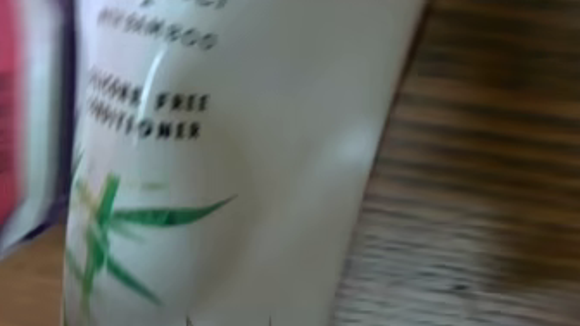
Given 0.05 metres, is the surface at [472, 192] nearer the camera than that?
No.
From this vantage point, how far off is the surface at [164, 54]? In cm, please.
About 7.0 centimetres from the camera.
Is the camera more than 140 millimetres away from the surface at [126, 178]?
No.
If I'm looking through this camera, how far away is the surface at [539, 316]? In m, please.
0.113 metres, roughly.
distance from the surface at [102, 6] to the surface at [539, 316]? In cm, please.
Around 9.9 centimetres.
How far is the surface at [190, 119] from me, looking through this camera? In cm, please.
The surface at [190, 119] sits about 7.1 centimetres away.
